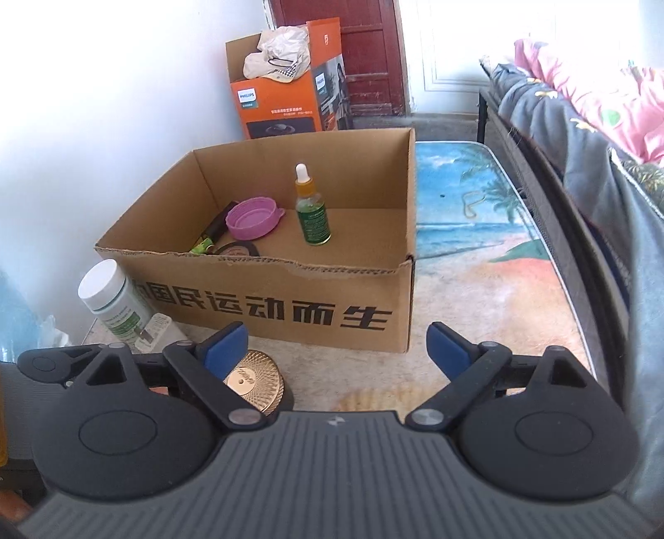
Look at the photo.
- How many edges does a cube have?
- A cube has twelve edges.
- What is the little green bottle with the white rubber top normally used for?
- It is used for storing a liquid and dispensing it a few drops at a time.
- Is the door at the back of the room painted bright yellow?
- No, it's dark red.
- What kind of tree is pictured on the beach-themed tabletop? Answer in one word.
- Palm
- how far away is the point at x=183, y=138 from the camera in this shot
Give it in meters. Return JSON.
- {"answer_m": 1.105}
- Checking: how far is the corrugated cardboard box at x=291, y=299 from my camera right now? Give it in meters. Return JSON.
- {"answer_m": 0.219}
